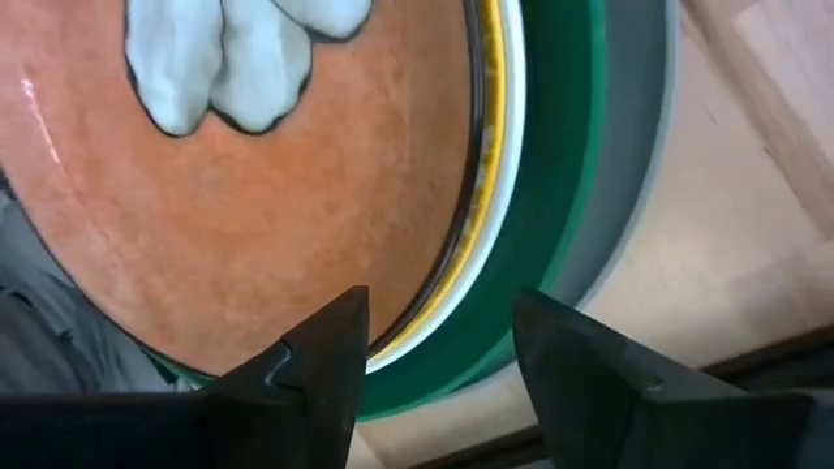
The side of the gripper that the brown plate located at <213, 228> is on is the left.
The fingertips would draw level with the brown plate located at <213, 228> after a forward move of fifty-seven millimetres.
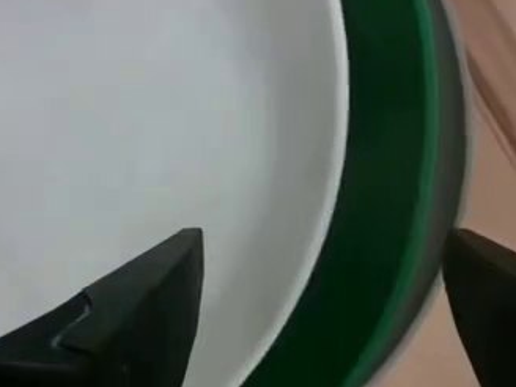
The side of the gripper that the white plate located at <81, 96> is on is the left.
The fingertips would draw level with the white plate located at <81, 96> after a forward move of ninety-three millimetres.
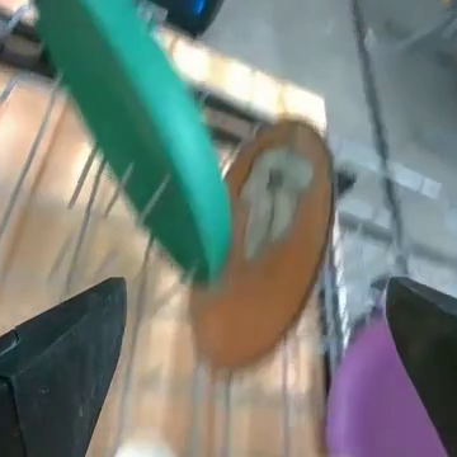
The side of the gripper that the green plate located at <130, 95> is on is the left.
The fingertips would draw level with the brown plate located at <246, 310> after a forward move of one hundred seventy-nine millimetres.
